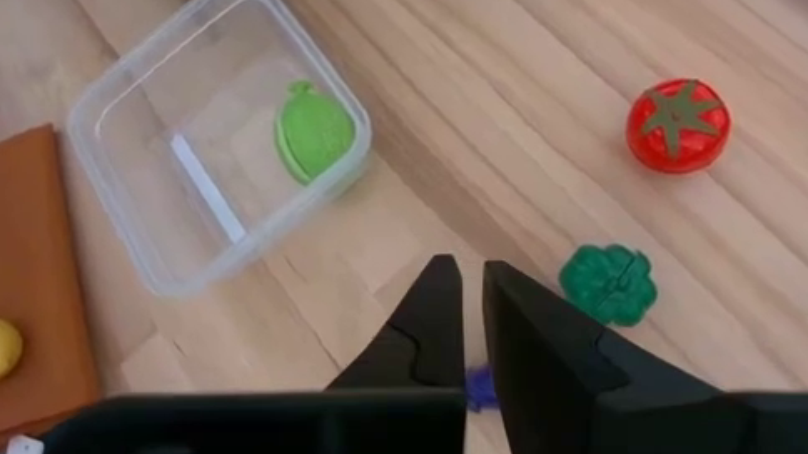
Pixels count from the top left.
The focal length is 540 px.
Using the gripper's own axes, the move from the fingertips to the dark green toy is 3.6 inches to the right, 3.5 inches down and 5.9 inches forward.
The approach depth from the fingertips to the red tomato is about 7.7 inches.
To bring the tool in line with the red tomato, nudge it right.
